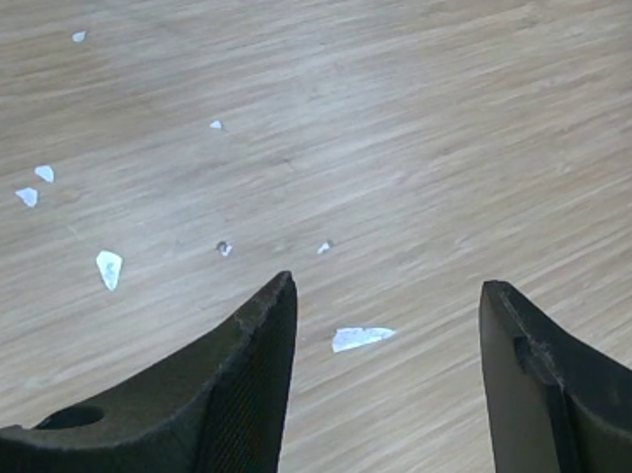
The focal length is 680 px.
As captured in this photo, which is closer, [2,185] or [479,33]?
[2,185]

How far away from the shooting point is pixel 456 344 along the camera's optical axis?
1.220ft

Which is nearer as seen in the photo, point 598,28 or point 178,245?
point 178,245

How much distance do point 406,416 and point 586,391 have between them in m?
0.302

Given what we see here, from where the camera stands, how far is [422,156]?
32.8cm

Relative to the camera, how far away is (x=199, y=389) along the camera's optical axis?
0.088 meters

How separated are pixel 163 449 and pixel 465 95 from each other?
0.292m

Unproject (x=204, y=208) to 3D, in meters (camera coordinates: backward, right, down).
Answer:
(-0.293, -0.046, -0.012)

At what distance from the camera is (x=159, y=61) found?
26.8 centimetres

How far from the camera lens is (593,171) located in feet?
1.242

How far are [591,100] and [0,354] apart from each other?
0.311 metres

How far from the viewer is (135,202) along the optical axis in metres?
0.281

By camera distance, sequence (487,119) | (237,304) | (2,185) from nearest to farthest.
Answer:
(2,185), (237,304), (487,119)

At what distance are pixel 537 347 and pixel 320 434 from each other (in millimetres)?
268

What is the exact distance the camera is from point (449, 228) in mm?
348

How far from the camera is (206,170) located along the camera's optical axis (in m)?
0.288

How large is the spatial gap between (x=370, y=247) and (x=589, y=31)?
17.0cm

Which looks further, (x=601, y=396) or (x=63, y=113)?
(x=63, y=113)

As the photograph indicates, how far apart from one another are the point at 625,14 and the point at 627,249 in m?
0.146

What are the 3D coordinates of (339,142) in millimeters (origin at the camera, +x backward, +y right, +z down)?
(-308, 11, -43)

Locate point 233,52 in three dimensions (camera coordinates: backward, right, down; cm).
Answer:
(-27.9, -3.3, -7.5)

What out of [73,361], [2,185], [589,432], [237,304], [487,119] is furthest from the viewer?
[487,119]

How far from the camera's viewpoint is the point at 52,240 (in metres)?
0.273
